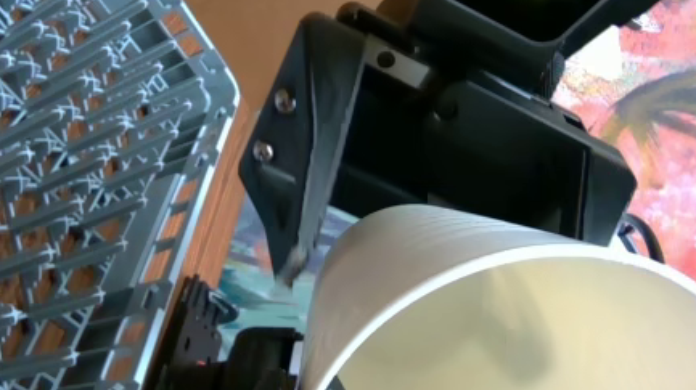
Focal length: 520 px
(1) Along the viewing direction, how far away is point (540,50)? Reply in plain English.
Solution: Relative to the camera, point (540,50) sits at a depth of 17.1 cm.
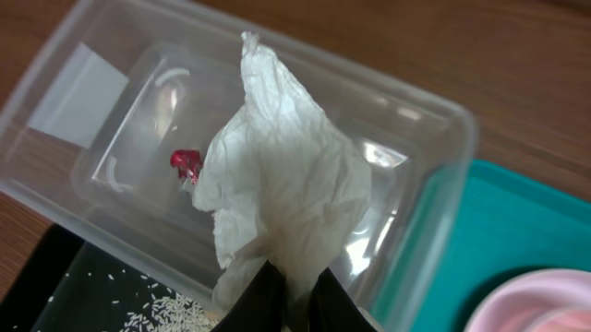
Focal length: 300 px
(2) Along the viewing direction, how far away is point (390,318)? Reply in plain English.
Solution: Relative to the camera, point (390,318) sits at a depth of 26.1 cm.
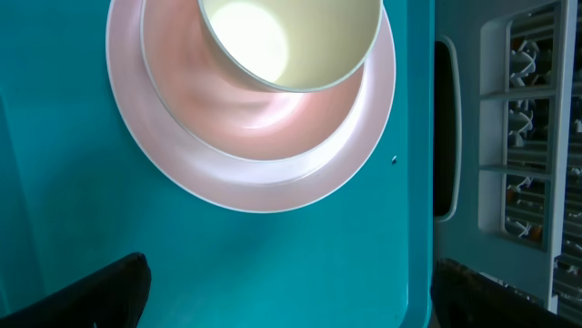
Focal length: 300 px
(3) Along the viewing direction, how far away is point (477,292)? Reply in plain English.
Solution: Relative to the camera, point (477,292) sits at a depth of 7.3 cm.
